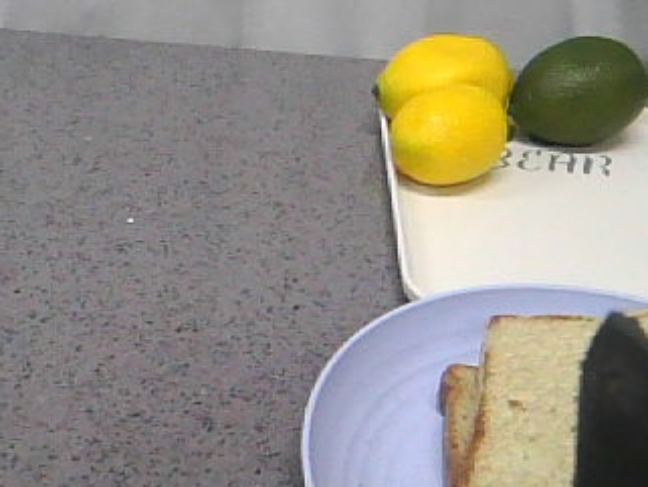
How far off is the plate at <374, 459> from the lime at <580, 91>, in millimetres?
323 mm
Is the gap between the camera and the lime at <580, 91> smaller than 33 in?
yes
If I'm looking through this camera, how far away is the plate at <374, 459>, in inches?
14.5 in
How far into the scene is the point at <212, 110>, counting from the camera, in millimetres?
648 mm
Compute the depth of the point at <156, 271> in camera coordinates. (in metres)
0.473 m
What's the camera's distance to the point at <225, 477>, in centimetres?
36.1 cm
